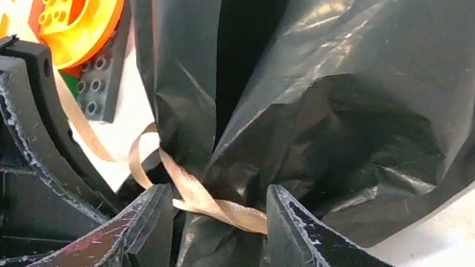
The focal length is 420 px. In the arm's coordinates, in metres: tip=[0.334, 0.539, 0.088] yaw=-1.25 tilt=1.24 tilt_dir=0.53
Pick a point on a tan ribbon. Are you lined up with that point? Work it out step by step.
Tan ribbon: at (198, 203)
Spot straight below the gripper: (218, 194)
Gap right in the picture: about -0.009 m
Gap up in the picture: about -0.002 m
Picture right, in the arm's axes = (cos(yaw), sin(yaw)) = (cos(-1.25), sin(-1.25)) = (0.315, -0.949)
Picture up, in the arm's axes = (-sin(yaw), cos(yaw)) = (0.949, 0.315)
Move = gap right * picture right + gap up * picture up = -0.009 * (0.315, -0.949) + (-0.002) * (0.949, 0.315) = (-0.005, 0.008) m
Target = tip + move = (0.334, 0.539) + (-0.005, 0.008) = (0.329, 0.547) m
Length of the move = sqrt((-0.005)^2 + 0.008^2) = 0.009 m
Lined up (within 0.02 m)? 0.009 < 0.02, so yes
